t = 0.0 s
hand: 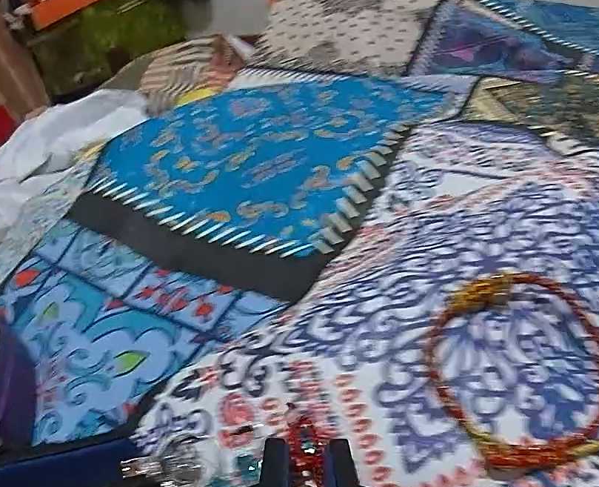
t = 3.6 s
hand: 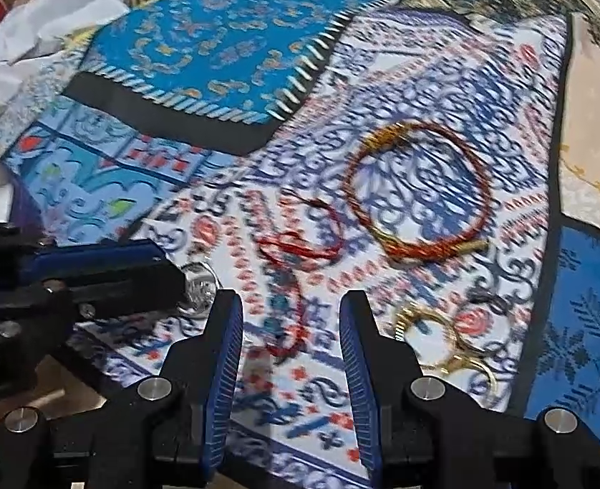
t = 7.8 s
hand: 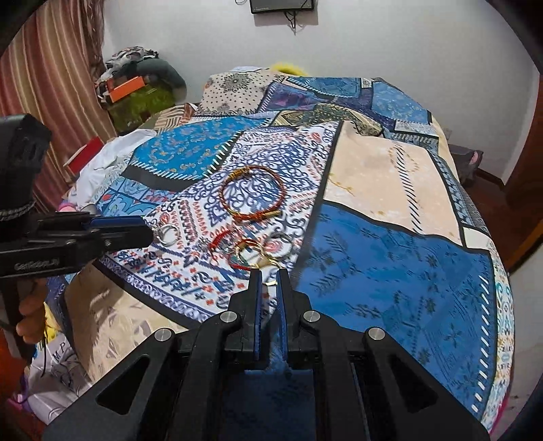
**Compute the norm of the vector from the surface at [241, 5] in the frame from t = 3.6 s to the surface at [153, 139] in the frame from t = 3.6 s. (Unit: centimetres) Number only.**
16.4

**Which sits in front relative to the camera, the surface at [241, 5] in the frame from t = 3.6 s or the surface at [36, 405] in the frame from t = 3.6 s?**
surface at [36, 405] in the frame from t = 3.6 s

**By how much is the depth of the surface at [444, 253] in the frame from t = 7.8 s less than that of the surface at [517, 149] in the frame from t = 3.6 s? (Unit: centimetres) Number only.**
5.1

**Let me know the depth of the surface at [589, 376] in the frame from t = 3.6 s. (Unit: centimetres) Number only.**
12.4

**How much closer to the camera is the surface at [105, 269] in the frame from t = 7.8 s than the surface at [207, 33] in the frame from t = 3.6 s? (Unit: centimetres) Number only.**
18.8

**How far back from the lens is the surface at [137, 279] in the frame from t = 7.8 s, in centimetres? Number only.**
13.5

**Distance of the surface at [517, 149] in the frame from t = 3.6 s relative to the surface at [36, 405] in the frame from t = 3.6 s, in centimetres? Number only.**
23.0

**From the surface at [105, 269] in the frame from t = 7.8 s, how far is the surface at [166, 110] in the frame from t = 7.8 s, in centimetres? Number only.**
118.5

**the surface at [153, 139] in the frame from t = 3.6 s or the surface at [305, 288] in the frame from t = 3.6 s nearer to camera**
surface at [305, 288] in the frame from t = 3.6 s

